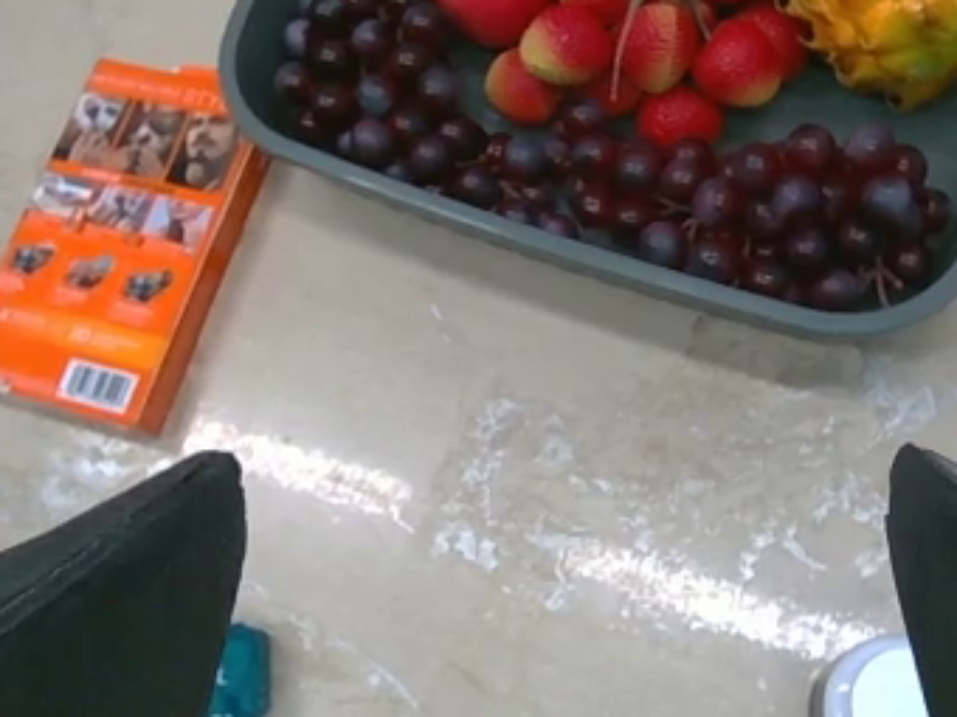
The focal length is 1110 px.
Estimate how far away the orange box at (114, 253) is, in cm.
53.7
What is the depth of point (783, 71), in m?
0.490
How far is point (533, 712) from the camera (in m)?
0.448
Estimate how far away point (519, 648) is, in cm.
45.7
